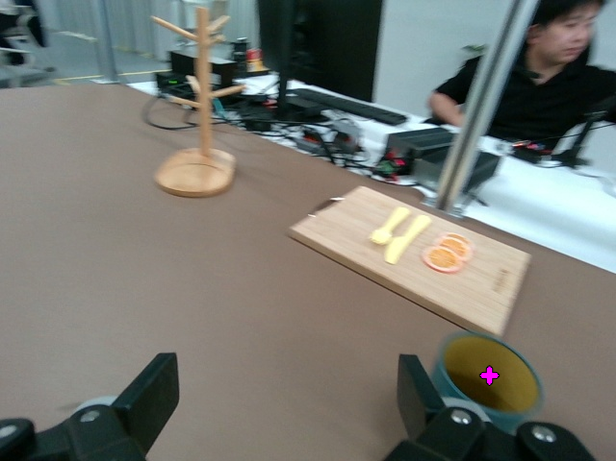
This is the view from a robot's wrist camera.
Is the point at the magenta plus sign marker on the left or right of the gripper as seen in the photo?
right
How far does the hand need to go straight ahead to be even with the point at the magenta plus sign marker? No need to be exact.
176 millimeters
